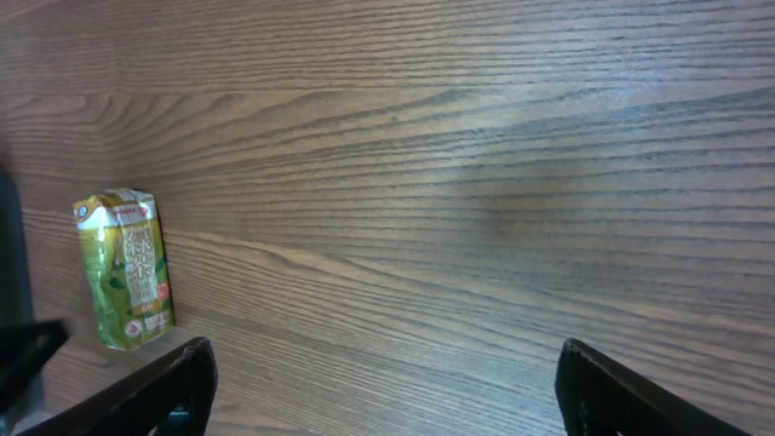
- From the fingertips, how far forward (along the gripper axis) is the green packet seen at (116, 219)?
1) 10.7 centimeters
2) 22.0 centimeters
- 2
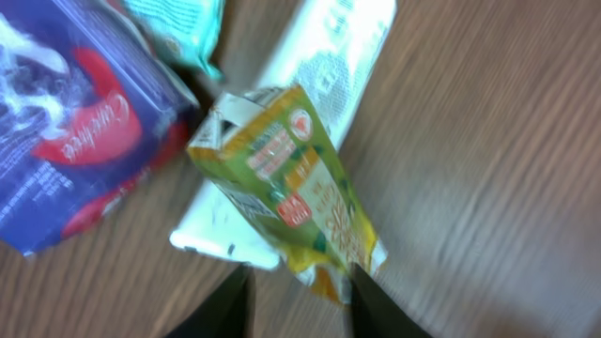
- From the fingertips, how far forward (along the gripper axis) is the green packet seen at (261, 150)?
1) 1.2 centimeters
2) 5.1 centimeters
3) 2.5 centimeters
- 2
